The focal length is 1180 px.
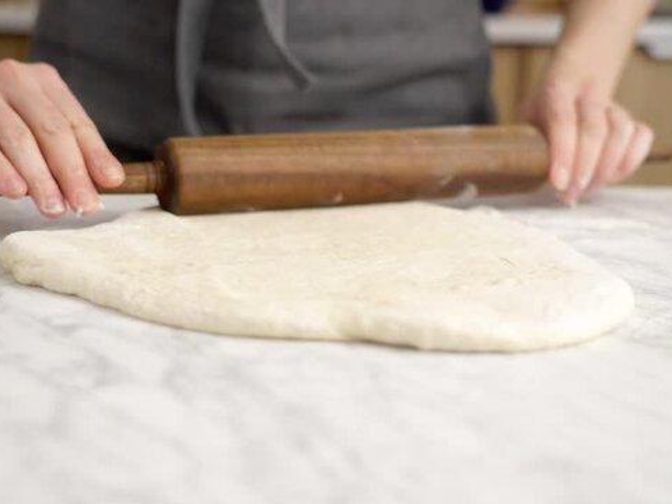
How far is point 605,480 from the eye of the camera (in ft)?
1.62

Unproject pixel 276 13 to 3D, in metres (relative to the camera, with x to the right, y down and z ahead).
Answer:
(-0.06, -0.23, 1.14)

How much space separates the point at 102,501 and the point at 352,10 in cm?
84

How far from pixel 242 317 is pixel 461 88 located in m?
0.70

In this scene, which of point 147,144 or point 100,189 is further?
point 147,144

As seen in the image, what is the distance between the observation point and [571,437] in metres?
0.54

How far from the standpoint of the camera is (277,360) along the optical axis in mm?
625

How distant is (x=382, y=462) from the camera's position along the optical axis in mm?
500

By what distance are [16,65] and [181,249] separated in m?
0.24

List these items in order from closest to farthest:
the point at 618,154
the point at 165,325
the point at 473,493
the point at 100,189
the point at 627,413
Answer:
the point at 473,493 < the point at 627,413 < the point at 165,325 < the point at 100,189 < the point at 618,154

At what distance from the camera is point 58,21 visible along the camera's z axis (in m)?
1.21

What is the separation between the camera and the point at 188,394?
57 centimetres

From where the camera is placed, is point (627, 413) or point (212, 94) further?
point (212, 94)

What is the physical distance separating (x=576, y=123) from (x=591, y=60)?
156mm

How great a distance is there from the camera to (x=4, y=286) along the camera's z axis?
75 cm

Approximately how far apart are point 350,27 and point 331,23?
0.02 metres

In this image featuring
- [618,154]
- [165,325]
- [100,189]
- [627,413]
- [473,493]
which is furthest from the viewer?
[618,154]

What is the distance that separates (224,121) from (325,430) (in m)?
0.69

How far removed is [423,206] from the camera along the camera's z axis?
96 centimetres

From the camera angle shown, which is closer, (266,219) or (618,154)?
(266,219)

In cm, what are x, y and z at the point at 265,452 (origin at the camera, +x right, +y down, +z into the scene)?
(-3, 9, 51)

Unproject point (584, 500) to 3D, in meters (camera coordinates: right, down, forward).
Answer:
(0.10, 0.10, 0.48)

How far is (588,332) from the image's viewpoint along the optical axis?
26.4 inches
